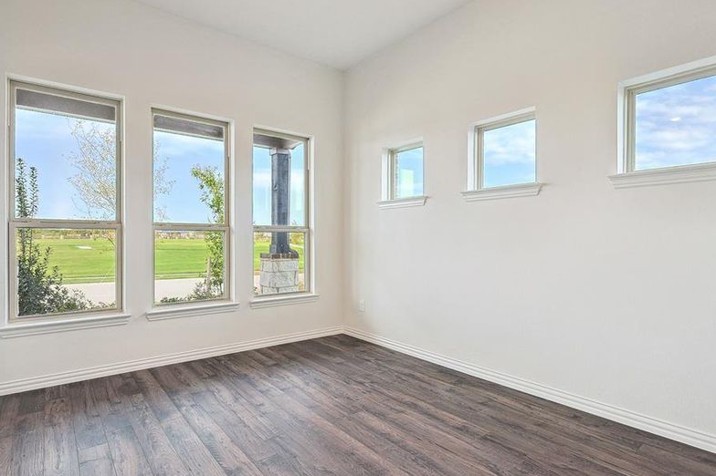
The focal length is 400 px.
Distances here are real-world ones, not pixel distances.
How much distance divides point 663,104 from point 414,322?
2.53m

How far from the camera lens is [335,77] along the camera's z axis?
4.73 m

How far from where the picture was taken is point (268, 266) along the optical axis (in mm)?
4285

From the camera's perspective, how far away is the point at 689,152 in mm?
2331

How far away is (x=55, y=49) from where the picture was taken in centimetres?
303

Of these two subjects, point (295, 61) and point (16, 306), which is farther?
point (295, 61)

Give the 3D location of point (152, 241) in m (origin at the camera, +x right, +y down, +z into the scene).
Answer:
(-1.81, 0.03, 3.49)

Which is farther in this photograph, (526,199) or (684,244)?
(526,199)

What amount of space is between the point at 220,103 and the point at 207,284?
5.82ft

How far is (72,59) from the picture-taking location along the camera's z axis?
10.2 ft

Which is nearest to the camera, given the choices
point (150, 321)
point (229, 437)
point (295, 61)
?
point (229, 437)

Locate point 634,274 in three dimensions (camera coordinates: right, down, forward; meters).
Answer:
(1.69, 0.23, 2.45)

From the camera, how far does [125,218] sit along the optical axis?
3.34 m

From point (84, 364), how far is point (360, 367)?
224cm

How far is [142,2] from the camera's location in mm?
3413

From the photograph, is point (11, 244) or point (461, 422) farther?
point (11, 244)

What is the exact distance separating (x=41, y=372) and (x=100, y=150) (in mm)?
1812

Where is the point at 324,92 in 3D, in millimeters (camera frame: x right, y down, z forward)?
(-387, -1687, 4633)

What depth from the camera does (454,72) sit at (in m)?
3.53

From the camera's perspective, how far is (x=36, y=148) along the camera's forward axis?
3.06m

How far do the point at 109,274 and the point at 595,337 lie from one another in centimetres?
376

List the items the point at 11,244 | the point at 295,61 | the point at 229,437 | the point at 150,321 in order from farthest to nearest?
the point at 295,61, the point at 150,321, the point at 11,244, the point at 229,437

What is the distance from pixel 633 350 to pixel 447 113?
2.32 metres
